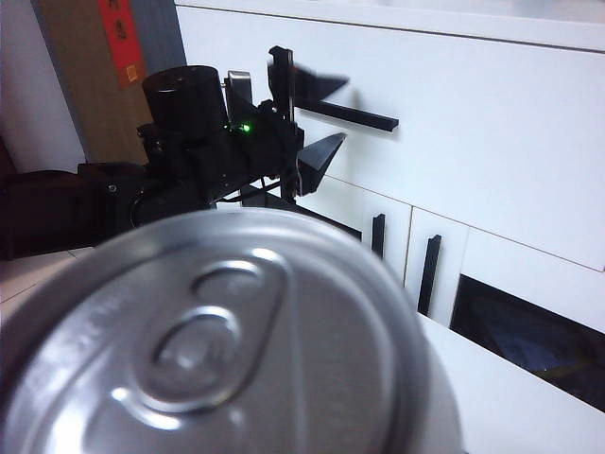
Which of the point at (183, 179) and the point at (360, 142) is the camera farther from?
The point at (360, 142)
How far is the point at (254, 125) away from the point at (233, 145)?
0.039 m
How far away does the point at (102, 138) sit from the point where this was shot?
1.787 m
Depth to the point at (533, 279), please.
0.459 m
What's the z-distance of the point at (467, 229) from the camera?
0.484 m
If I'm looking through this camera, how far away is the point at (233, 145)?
0.378 m
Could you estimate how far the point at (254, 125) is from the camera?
0.404 m
